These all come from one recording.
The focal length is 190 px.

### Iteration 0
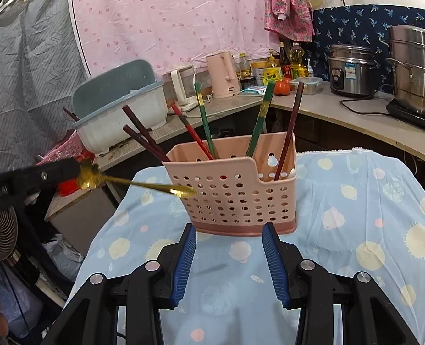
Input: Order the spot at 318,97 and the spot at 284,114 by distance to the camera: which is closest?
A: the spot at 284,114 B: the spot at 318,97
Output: B
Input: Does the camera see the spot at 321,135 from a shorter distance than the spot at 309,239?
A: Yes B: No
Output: B
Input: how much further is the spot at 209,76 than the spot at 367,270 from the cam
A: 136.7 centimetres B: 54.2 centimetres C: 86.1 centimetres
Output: C

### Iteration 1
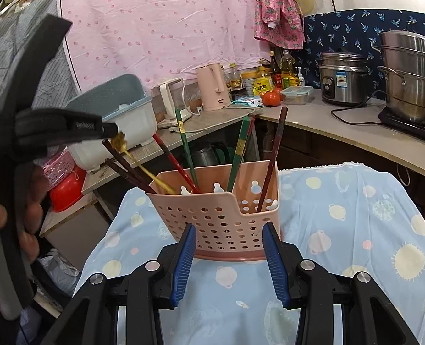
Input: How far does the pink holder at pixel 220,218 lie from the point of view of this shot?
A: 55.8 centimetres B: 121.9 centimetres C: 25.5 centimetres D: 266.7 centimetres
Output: C
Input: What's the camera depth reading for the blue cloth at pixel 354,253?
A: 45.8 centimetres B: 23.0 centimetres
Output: B
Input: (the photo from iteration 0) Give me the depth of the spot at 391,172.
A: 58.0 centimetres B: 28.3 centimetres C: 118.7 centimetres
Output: B
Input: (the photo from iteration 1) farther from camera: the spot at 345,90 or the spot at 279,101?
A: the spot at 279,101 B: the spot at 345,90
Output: A
